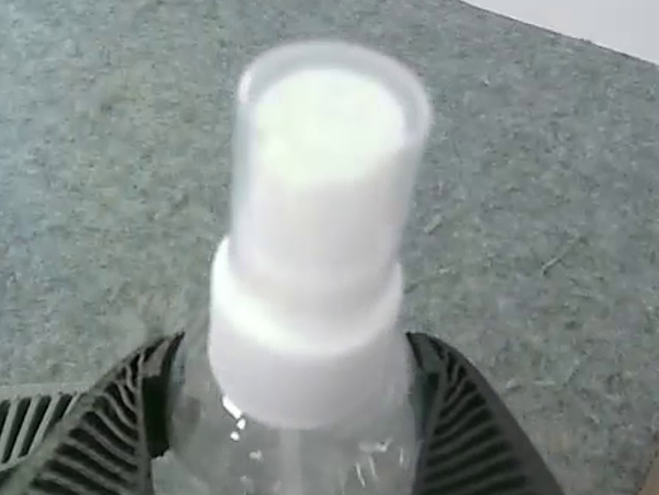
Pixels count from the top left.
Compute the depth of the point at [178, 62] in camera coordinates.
41.1 cm.
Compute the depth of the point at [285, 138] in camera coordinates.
7.4 cm.
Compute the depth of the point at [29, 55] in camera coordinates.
42.8 cm.
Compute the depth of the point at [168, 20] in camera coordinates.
43.4 cm.
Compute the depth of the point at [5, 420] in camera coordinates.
14.2 cm.
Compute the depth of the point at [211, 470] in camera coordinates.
11.5 cm.
